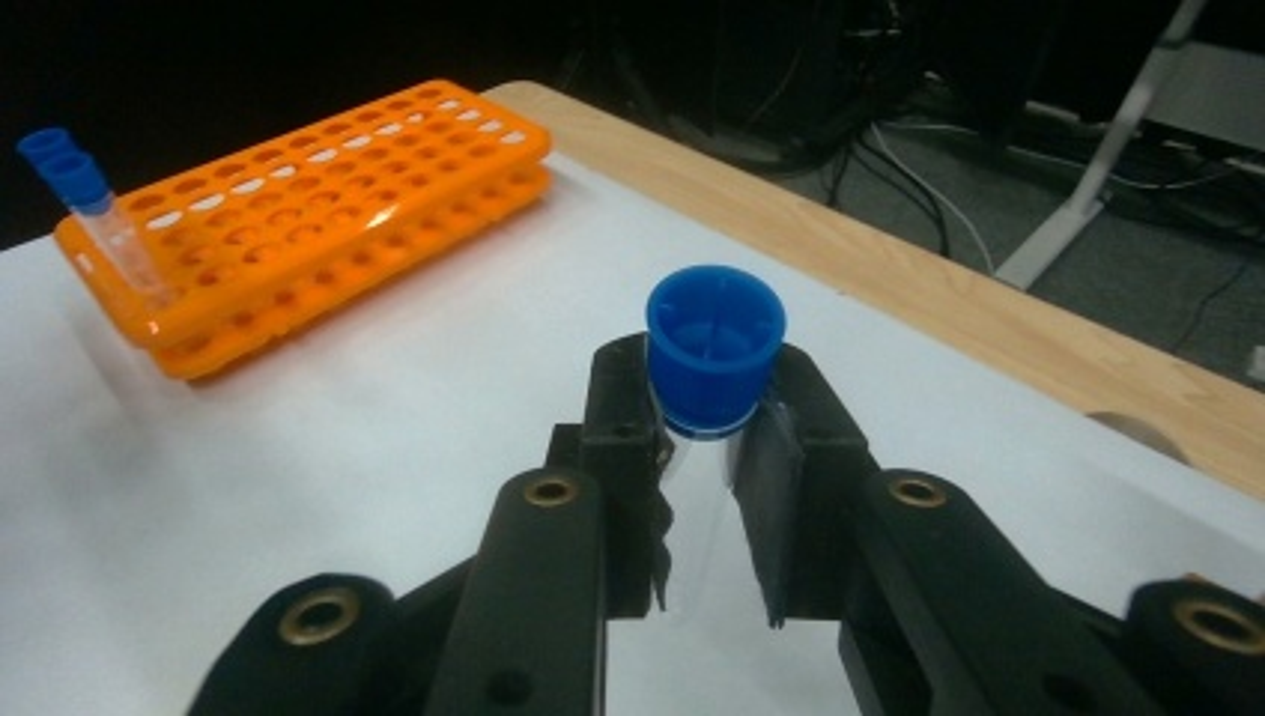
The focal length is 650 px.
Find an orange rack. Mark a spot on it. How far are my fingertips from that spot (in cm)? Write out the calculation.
Where the fingertips would meet: pixel (682, 395), depth ≈ 11.2 cm
Orange rack: pixel (320, 210), depth ≈ 33.8 cm
Ahead = object depth - fingertip depth = 33.8 - 11.2 = 22.6 cm
Right of the fingertips ≈ -17.1 cm
Down from the fingertips ≈ -8.3 cm
Distance = sqrt(ahead^2 + right^2 + down^2) = sqrt(22.6^2 + (-17.1)^2 + (-8.3)^2) = 29.5 cm
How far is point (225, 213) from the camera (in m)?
0.340
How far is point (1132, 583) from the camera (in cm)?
24.1
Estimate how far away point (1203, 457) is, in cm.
30.3
